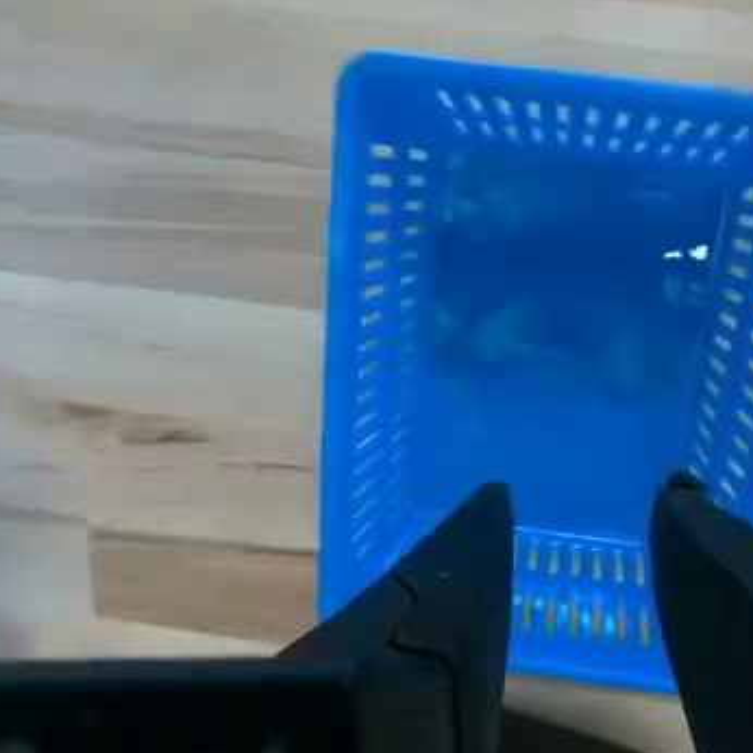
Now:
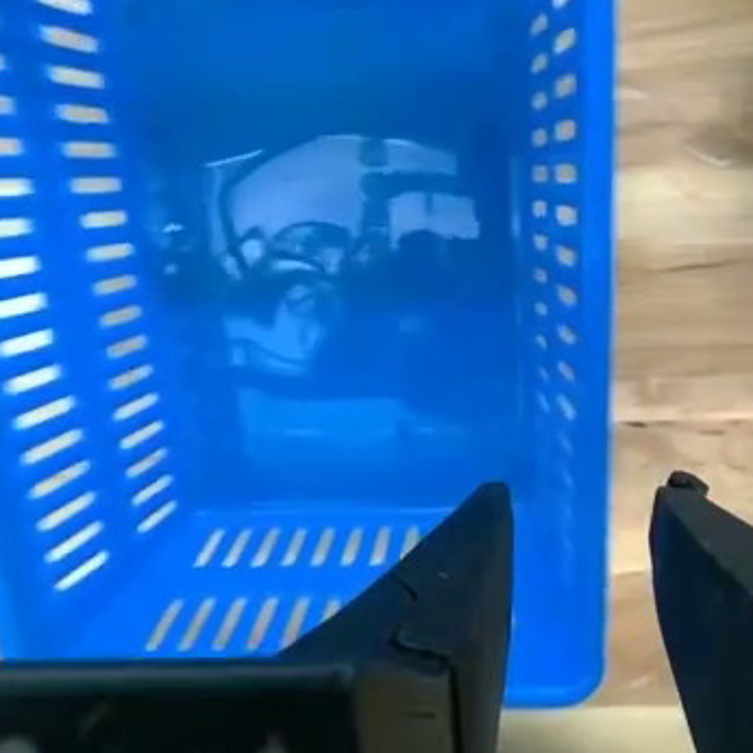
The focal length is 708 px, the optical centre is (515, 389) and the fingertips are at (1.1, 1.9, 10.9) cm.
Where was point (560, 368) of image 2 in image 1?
[735, 443]
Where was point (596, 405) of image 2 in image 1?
out of view
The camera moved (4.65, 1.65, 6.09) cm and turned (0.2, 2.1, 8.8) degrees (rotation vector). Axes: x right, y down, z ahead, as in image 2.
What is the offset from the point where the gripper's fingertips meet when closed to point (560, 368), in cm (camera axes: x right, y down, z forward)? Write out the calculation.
Same point in image 1: (735, 443)
Lens distortion: small
With the camera's turn undone = (735, 443) rotated by (-0.2, -2.1, -8.8) degrees = (713, 413)
Disparity in x = 713 - 560 = 153 px
Pixels from centre = 713 - 515 = 198 px
Depth = (focal length · move right - pixels from centre · move ahead) / disparity = (708 · 4.65 - 198 · 6.09) / 153 = (3292.2 - 1205.82) / 153 = 2086.38 / 153 = 13.6 cm
Right of the camera = (x - centre x) · depth / focal length = (560 - 515) · 13.6 / 708 = 0.9 cm
Down from the camera = (y - centre y) · depth / focal length = (368 - 389) · 13.6 / 708 = -0.4 cm
Offset = (right, down, depth) - fingertips = (0.9, -0.4, 13.6) - (1.1, 1.9, 10.9) = (-0.2, -2.3, 2.7) cm
Between the fingers? no
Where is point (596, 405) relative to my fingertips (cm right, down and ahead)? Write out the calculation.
Same point in image 1: out of view, so can't triangulate
Estimated depth ≈ 12.2 cm
Right of the camera = (x - centre x) · depth / focal length = (596 - 515) · 12.2 / 708 = 1.4 cm
Down from the camera = (y - centre y) · depth / focal length = (405 - 389) · 12.2 / 708 = 0.3 cm
Offset = (right, down, depth) - fingertips = (1.4, 0.3, 12.2) - (1.1, 1.9, 10.9) = (0.3, -1.6, 1.3) cm
Between the fingers? no
